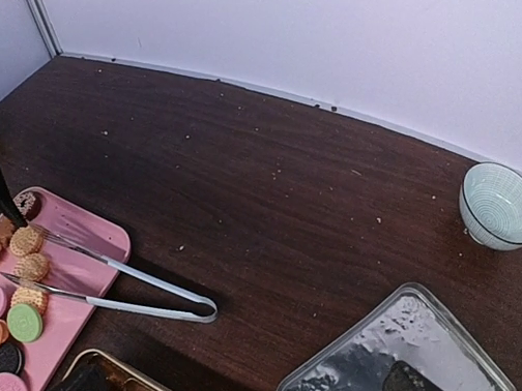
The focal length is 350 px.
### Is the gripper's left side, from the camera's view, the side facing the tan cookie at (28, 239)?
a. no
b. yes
b

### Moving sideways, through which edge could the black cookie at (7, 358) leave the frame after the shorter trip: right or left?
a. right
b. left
b

